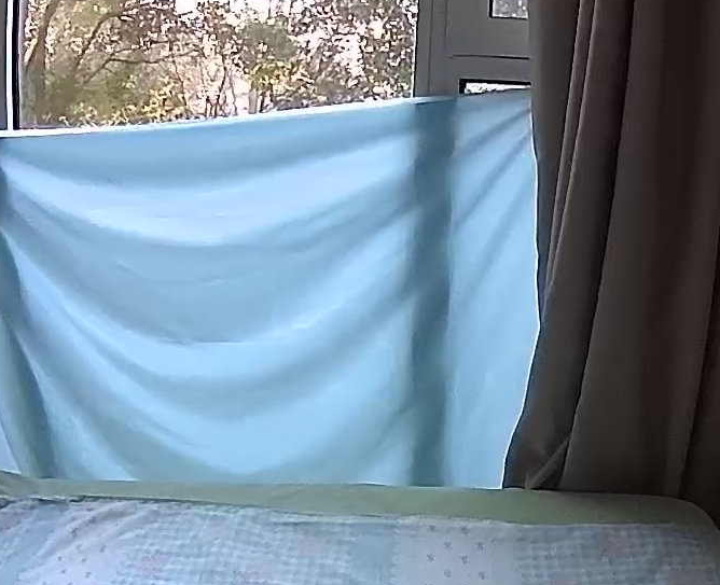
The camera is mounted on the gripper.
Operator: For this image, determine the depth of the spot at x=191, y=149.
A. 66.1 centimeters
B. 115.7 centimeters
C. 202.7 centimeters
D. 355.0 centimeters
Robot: B
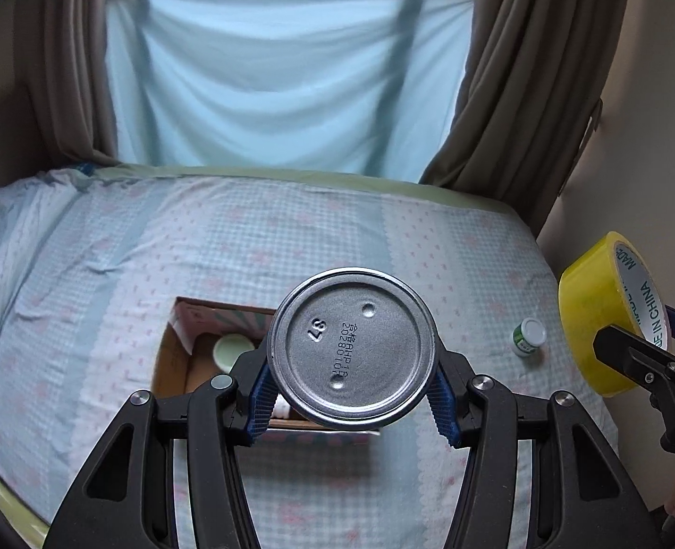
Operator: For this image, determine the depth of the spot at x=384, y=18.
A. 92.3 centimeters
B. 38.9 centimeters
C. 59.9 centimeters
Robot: C
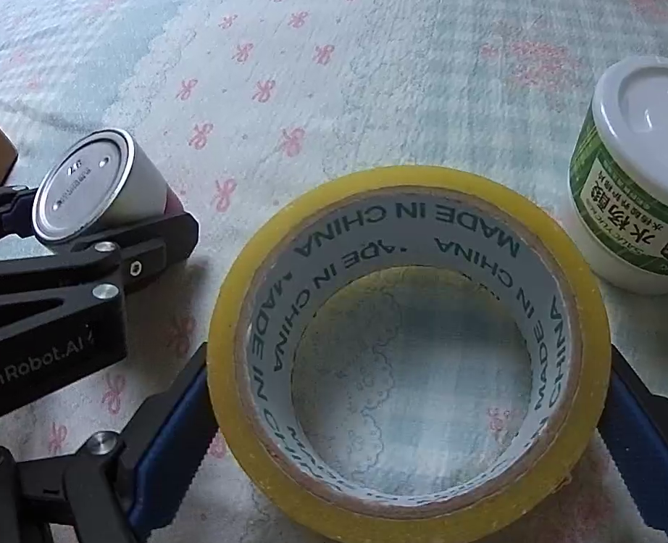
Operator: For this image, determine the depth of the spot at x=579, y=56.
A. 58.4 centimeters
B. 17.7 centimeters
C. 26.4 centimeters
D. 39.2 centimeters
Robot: B
